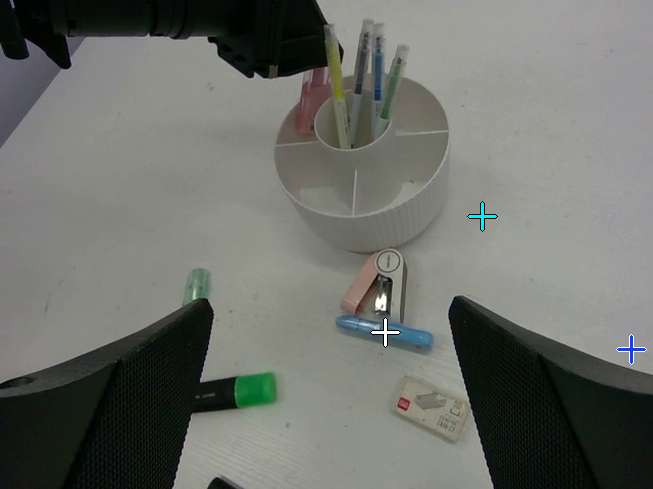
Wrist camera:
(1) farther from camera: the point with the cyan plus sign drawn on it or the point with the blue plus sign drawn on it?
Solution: The point with the cyan plus sign drawn on it.
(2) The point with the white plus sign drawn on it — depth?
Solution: 33.5 centimetres.
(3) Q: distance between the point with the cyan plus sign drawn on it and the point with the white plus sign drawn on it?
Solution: 14.8 centimetres.
